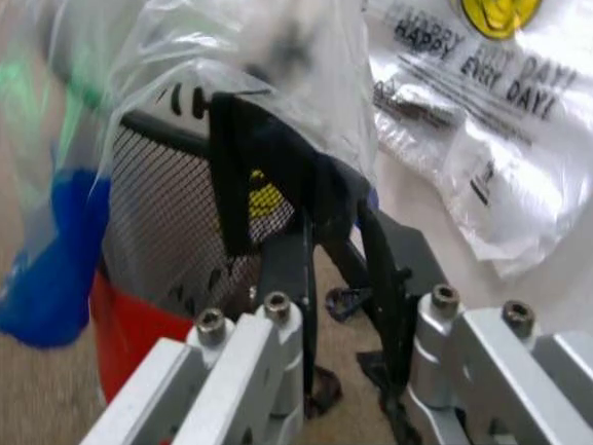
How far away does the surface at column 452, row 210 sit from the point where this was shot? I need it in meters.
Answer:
Estimated at 0.348 m.
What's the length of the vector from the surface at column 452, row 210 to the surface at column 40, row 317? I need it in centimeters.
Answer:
roughly 36.2 cm
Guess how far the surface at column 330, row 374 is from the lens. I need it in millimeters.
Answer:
The camera is 433 mm from the surface at column 330, row 374.
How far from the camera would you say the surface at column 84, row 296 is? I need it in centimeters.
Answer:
I'd say 22.3 cm.
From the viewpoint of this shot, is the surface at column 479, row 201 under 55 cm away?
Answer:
Yes.
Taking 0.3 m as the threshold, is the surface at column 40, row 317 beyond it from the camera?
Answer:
No.
